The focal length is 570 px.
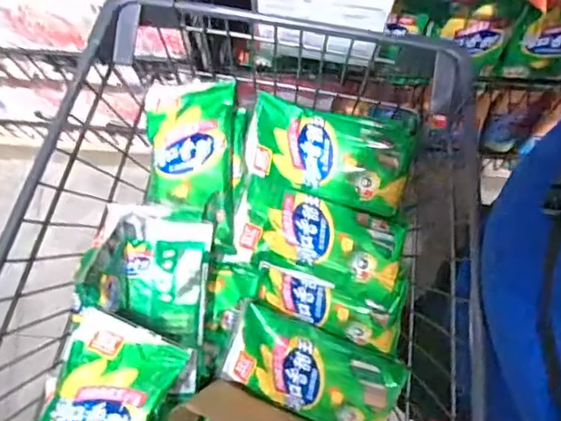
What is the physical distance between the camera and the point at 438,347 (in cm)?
51.8

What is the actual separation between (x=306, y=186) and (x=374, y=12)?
206 mm

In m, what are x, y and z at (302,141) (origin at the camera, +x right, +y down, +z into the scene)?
(0.026, -0.080, 0.664)

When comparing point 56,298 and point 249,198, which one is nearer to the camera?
point 249,198

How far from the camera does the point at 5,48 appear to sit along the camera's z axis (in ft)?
2.596

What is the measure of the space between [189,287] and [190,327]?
0.043 meters

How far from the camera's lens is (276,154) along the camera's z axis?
681 mm

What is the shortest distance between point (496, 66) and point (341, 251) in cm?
41.9

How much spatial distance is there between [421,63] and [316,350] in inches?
12.82

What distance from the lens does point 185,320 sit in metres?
0.612

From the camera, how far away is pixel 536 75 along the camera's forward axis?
0.833m

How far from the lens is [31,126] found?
1104 millimetres

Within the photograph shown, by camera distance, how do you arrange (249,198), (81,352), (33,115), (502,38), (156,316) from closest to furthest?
(81,352) → (156,316) → (249,198) → (502,38) → (33,115)

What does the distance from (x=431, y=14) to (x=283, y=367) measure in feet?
1.608

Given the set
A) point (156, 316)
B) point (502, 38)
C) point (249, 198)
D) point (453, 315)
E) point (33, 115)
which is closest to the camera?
point (453, 315)

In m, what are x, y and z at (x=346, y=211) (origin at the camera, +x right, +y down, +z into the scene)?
(0.077, 0.002, 0.665)

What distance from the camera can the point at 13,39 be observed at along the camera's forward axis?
0.777m

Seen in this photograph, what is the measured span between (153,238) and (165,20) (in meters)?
0.223

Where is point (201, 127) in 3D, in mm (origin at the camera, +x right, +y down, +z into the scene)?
(-91, -96, 654)

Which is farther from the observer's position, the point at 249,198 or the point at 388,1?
the point at 249,198

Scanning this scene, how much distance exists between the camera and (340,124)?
67.8 centimetres

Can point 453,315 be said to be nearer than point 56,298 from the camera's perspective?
Yes

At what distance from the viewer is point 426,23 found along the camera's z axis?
2.475 feet
